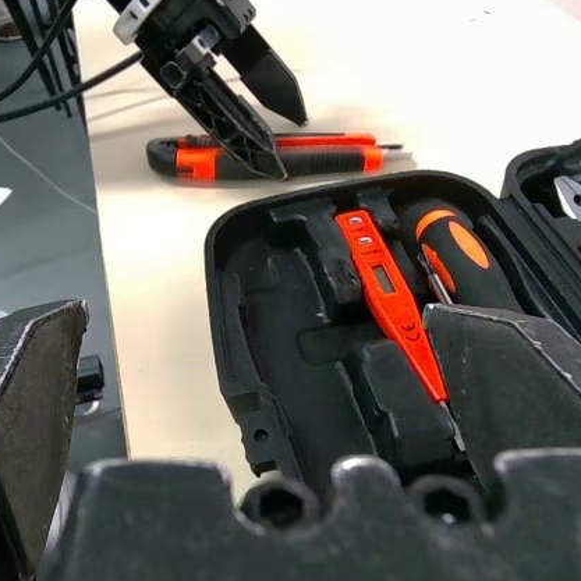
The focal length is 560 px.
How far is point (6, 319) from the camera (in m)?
0.08
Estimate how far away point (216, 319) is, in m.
0.22
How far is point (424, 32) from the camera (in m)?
0.42
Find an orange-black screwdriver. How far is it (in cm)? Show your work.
Position in the image: (436, 227)
Edges: (441, 278), (483, 244)
Apparent size = √((483 − 441)² + (278 − 244)²) = 54 px
Real size ≈ 2.4 cm
Distance = focal length × real size / apparent size = 560 × 2.4 / 54 = 24.9 cm
